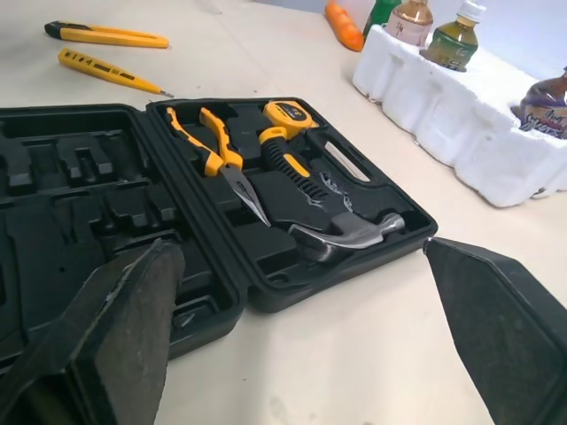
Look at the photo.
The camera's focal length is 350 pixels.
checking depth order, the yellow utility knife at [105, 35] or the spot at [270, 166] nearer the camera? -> The spot at [270, 166] sits closer.
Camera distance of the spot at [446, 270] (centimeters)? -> Estimated at 9.0cm.
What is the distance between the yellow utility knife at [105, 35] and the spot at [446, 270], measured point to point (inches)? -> Roughly 19.7in in a straight line.
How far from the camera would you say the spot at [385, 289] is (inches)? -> 10.6in or so.
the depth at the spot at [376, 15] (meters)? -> Maybe 0.703m.
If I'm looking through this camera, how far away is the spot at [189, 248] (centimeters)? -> It's roughly 22.1cm from the lens.
